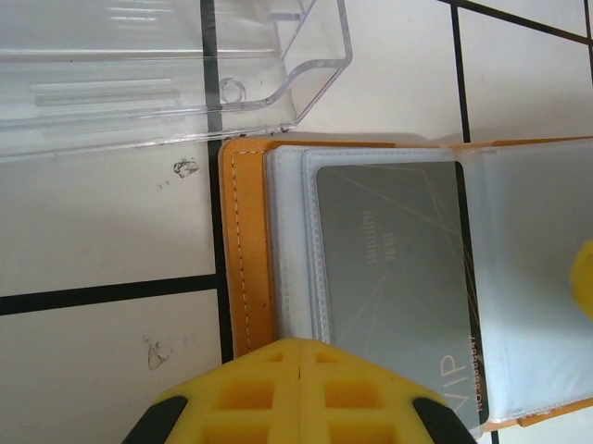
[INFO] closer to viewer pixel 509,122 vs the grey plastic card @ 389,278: The grey plastic card @ 389,278.
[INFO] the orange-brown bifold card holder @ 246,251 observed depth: 9.4 cm.
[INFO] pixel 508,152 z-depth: 12.6 cm.
